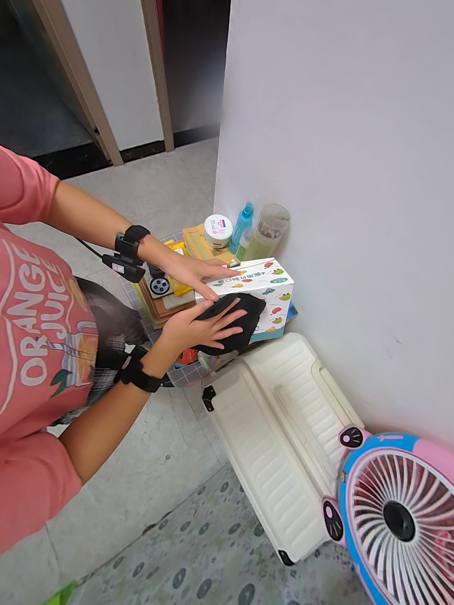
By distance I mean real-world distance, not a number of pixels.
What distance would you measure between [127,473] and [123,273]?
1.179 metres

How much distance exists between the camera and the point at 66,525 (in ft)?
3.188

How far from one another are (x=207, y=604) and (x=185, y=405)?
66.7cm

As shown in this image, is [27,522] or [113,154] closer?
[27,522]

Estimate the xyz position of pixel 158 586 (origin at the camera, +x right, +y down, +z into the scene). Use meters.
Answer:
(-0.216, 0.903, 0.622)

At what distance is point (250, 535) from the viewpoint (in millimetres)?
613

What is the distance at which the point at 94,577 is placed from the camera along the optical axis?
2.723ft

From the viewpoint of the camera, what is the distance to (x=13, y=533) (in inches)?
6.99

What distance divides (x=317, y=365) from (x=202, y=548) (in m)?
0.769

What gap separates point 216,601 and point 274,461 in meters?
0.441

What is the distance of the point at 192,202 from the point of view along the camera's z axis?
157.4 centimetres

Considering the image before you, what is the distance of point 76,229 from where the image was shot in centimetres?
31.3

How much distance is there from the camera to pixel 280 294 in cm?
37.6

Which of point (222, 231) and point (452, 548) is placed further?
point (222, 231)

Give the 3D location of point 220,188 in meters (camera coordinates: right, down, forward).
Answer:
(-0.022, -0.366, 0.628)

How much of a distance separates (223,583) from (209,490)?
0.413m

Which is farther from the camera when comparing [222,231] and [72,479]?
[222,231]

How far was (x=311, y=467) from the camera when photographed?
1.435ft

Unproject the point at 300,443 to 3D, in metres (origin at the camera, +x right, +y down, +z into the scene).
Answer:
(0.168, 0.322, 0.447)

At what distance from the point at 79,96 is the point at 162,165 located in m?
0.592

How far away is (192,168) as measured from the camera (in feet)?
5.388

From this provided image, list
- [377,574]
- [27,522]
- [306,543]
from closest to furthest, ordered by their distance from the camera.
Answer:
[27,522]
[377,574]
[306,543]

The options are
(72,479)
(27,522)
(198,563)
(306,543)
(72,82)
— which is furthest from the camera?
(72,82)
